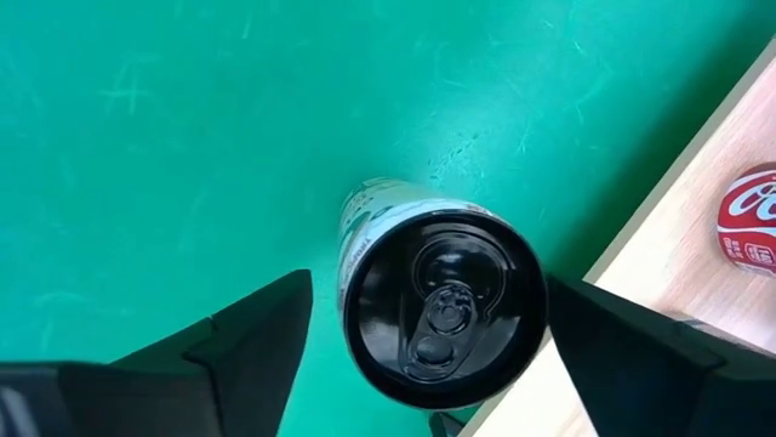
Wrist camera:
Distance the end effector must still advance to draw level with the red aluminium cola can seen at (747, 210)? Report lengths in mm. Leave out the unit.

108

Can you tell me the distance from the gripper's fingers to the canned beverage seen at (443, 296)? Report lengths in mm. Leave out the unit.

7

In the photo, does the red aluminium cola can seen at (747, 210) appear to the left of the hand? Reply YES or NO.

NO

